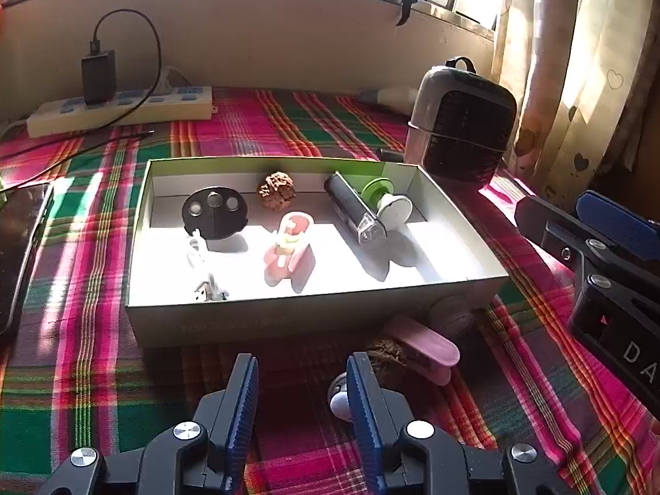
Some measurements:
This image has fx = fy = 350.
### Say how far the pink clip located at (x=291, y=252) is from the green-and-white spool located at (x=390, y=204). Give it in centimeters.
9.3 centimeters

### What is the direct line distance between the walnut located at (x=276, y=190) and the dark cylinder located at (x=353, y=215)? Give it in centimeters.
6.1 centimeters

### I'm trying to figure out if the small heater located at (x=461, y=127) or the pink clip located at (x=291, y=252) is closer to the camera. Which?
the pink clip

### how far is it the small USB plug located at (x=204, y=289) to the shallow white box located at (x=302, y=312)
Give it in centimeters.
5.9 centimeters

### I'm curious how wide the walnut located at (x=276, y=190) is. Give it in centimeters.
2.7 centimeters

